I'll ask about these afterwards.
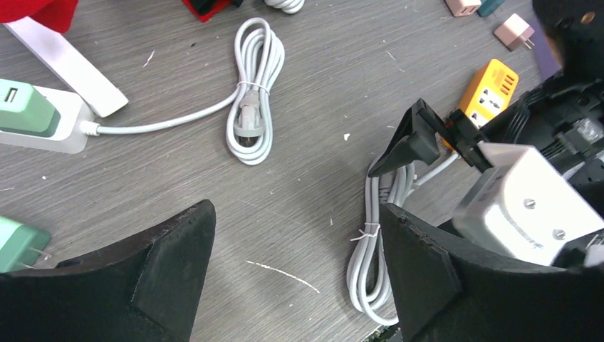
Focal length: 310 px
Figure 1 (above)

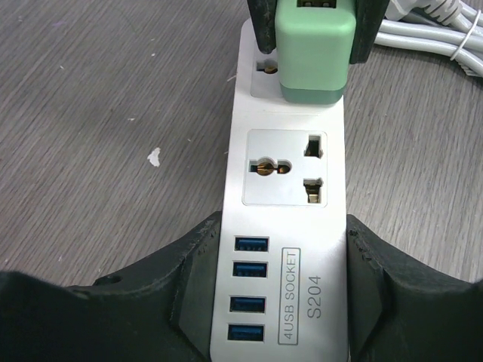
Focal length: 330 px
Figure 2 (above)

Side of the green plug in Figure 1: left.
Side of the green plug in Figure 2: right.
